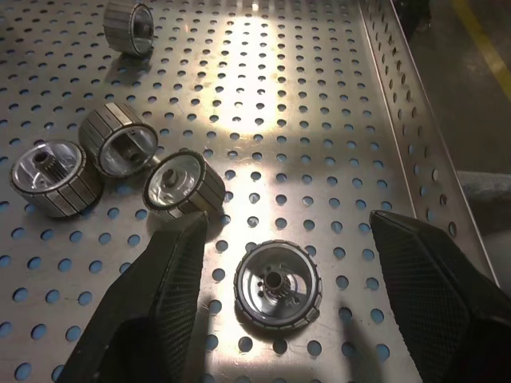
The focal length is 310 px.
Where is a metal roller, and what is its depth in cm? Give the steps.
Pixel: (53, 175)
Opposite edges: (29, 150), (86, 206)
Apparent size = sqrt((86 - 29)^2 + (206 - 150)^2) = 80 px
Actual size: about 3.9 cm
Depth = focal length * actual size / apparent size = 310 * 3.9 / 80 = 15.1 cm
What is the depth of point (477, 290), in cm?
6.2
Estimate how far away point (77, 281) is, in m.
0.144
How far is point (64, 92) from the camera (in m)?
0.216
